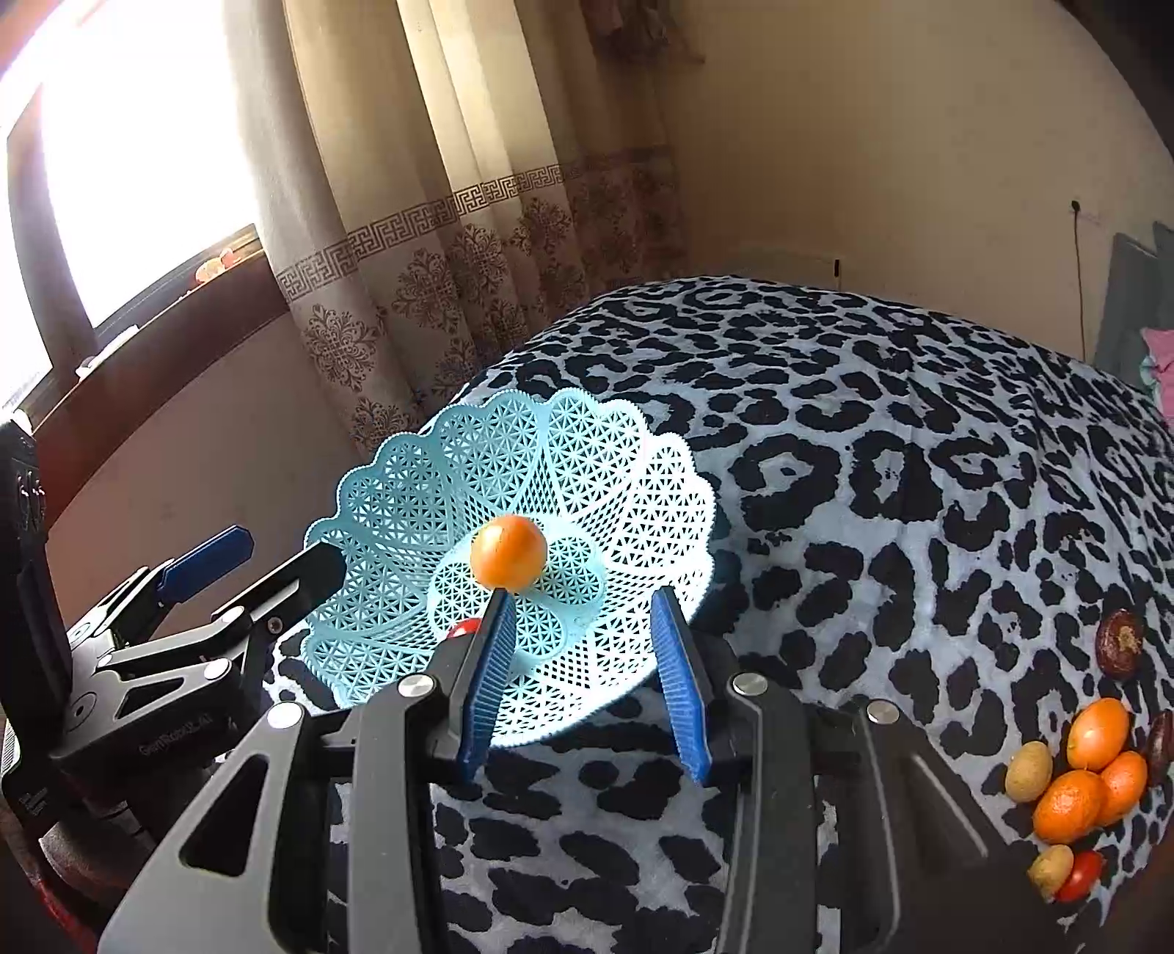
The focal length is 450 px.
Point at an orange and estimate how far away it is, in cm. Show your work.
Pixel: (507, 555)
Endpoints: (471, 545), (545, 559)
Apparent size = sqrt((545 - 471)^2 + (559 - 545)^2) = 75 px
Physical size: about 3.8 cm
Distance = focal length * physical size / apparent size = 450 * 3.8 / 75 = 22.8 cm
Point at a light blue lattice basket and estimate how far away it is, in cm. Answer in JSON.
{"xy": [617, 498], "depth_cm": 26.0}
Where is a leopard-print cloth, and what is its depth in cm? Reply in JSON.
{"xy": [939, 498], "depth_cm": 21.5}
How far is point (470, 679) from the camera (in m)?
0.080
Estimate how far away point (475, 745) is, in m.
0.070
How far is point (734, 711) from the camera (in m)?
0.071
